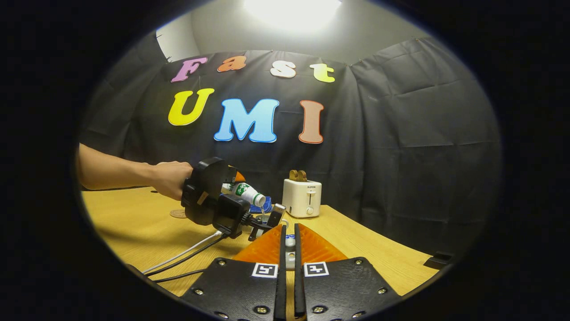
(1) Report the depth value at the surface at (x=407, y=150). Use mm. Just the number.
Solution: 474
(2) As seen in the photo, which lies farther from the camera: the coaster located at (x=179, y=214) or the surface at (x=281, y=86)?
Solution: surface at (x=281, y=86)
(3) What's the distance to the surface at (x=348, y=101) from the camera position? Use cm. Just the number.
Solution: 82.2
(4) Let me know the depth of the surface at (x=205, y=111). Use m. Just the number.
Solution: 0.715
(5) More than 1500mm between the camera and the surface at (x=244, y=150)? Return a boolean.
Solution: false
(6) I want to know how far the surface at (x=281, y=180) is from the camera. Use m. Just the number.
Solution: 0.768
